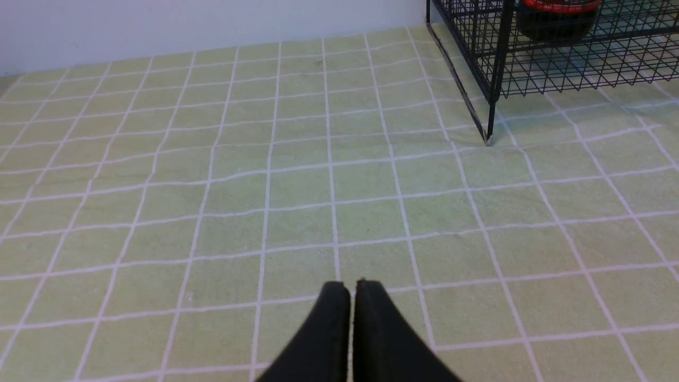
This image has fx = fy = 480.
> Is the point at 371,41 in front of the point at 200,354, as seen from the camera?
No.
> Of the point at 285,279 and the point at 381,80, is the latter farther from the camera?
Yes.
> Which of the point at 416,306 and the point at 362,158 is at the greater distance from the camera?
The point at 362,158.
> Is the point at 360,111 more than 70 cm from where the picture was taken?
No.
